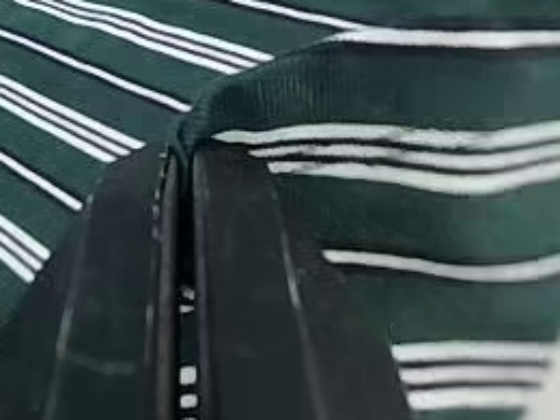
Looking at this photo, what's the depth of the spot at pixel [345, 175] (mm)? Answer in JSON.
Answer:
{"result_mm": 118}
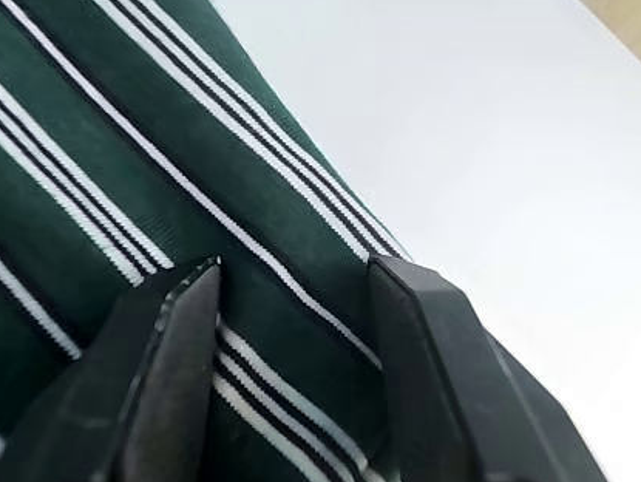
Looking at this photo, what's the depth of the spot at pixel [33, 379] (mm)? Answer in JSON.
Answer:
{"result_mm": 76}
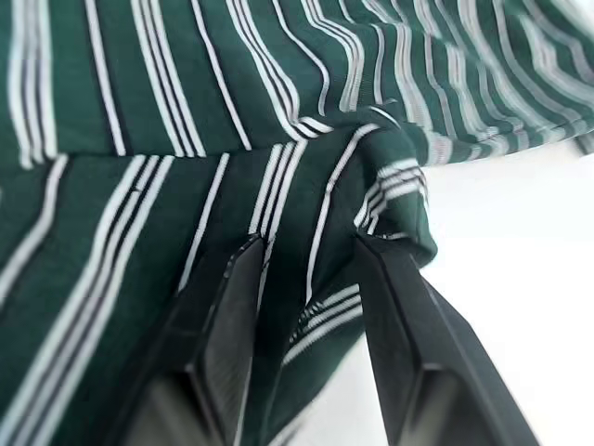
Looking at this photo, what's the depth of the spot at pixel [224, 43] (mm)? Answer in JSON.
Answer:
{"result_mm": 114}
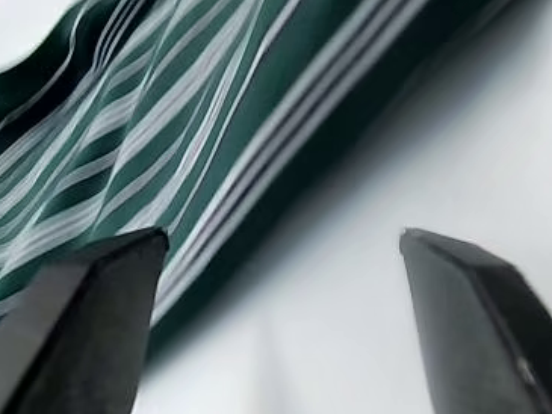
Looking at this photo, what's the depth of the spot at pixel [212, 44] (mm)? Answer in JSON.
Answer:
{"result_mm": 186}
